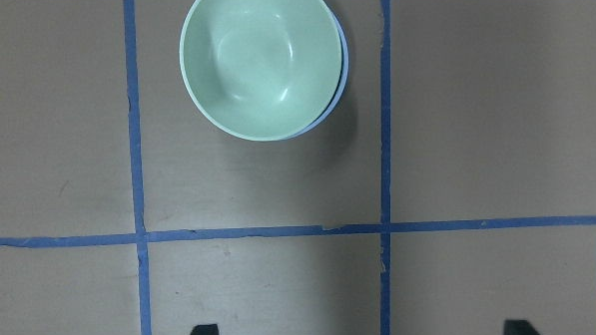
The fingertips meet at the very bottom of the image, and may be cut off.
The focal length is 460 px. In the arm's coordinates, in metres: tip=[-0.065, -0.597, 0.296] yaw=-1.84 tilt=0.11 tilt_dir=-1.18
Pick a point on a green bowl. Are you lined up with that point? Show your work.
Green bowl: pixel (261, 45)
Spot straight below the gripper: (310, 210)
Offset right in the picture: about -0.044 m
Offset up in the picture: about 0.160 m
Picture right, in the arm's axes = (cos(yaw), sin(yaw)) = (cos(-1.84), sin(-1.84)) = (-0.266, -0.964)
Picture up, in the arm's axes = (-sin(yaw), cos(yaw)) = (0.964, -0.266)
Move = offset right * picture right + offset up * picture up = -0.044 * (-0.266, -0.964) + 0.160 * (0.964, -0.266) = (0.166, 0.000) m
Goal = tip + move = (-0.065, -0.597) + (0.166, 0.000) = (0.101, -0.597) m
Distance to move = sqrt(0.166^2 + 0.000^2) = 0.166 m
Lined up (within 0.02 m)? 0.166 >= 0.02, so no
